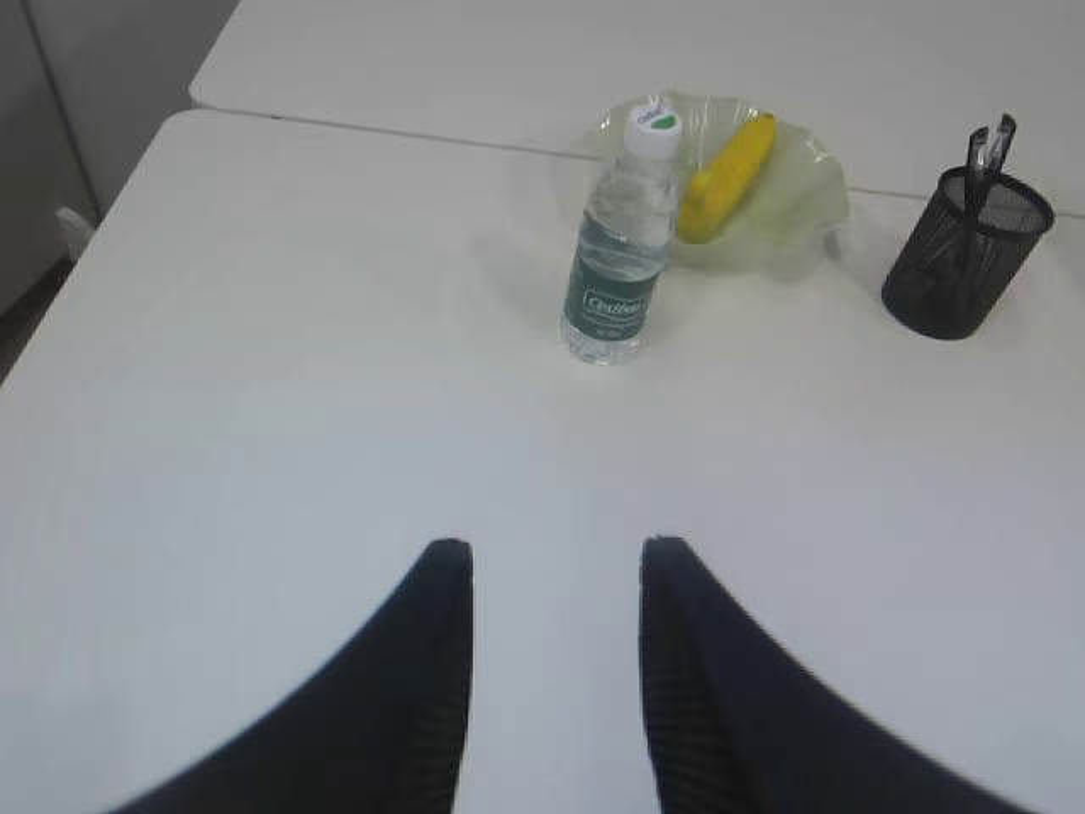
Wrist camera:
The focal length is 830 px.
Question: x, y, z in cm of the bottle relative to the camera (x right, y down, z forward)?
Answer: (5.3, -9.9, 49.6)

